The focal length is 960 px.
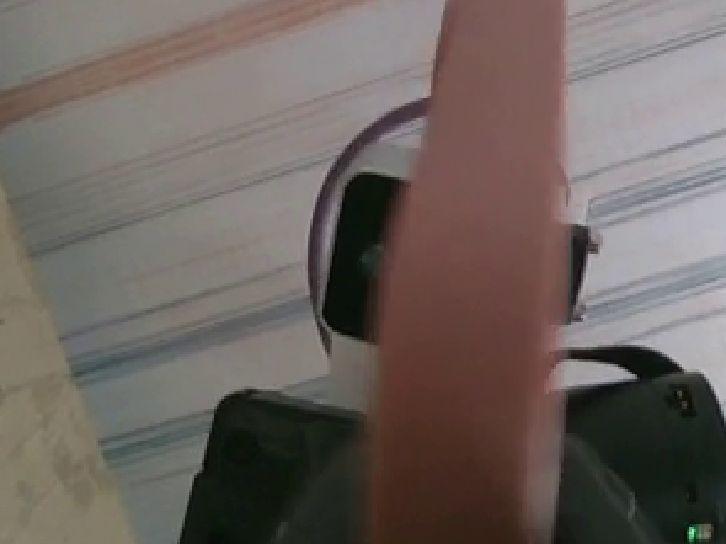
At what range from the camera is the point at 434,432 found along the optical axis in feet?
0.219

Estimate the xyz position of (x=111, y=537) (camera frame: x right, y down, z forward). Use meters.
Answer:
(-0.184, 0.194, 0.757)

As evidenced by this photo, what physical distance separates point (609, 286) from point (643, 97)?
0.153m

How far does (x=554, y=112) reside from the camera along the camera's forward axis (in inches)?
3.13

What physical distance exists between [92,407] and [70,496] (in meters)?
0.133

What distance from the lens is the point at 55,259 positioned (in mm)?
810

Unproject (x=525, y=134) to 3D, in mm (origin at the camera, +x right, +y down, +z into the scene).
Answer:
(13, -11, 76)

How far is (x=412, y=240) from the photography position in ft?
0.231

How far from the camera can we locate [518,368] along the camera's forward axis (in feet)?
0.215

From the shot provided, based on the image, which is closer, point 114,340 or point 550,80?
point 550,80

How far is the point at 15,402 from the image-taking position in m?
0.680

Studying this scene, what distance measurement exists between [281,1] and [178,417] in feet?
1.159

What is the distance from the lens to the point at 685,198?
73.5cm

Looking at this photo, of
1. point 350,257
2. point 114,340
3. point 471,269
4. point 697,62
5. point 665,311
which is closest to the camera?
point 471,269

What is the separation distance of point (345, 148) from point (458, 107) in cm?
63.4

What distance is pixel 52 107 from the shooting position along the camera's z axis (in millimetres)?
779

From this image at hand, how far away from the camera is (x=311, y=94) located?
2.465ft

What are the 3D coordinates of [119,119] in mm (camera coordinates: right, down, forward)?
(-194, -123, 775)

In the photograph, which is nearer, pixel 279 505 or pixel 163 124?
pixel 279 505

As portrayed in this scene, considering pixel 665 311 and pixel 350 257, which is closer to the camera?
pixel 350 257

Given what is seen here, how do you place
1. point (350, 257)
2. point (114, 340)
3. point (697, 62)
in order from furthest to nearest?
point (114, 340)
point (697, 62)
point (350, 257)
